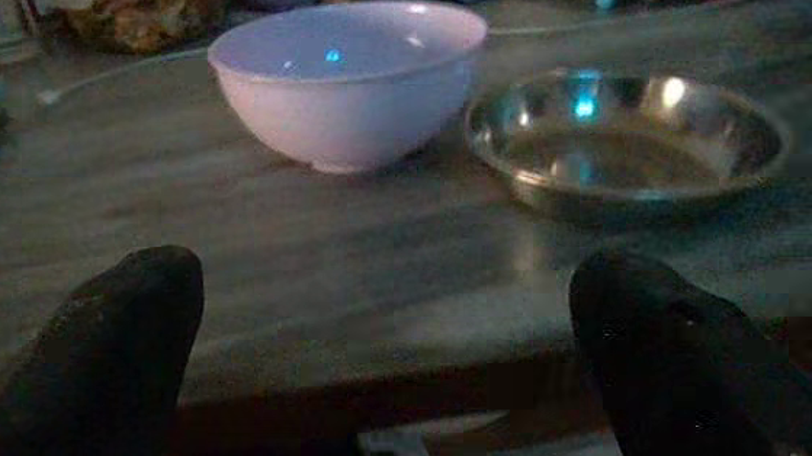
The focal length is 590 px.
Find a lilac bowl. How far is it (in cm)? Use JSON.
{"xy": [347, 77], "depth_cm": 23.3}
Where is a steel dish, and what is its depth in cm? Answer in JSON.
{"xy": [626, 143], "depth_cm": 29.1}
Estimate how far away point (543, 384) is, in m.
0.207
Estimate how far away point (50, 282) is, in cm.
24.7
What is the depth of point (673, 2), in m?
0.515
